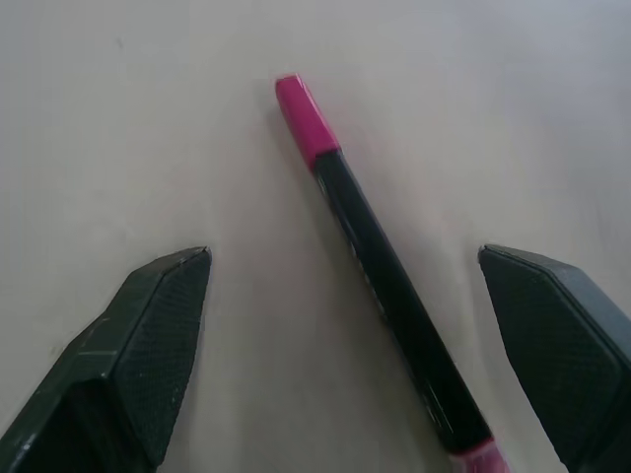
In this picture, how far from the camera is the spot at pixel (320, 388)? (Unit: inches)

It's roughly 3.6 in from the lens.

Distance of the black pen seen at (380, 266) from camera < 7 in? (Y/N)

Y

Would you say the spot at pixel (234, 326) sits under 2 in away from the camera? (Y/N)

N

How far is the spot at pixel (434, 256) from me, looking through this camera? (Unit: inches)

I'd say 4.3 in.

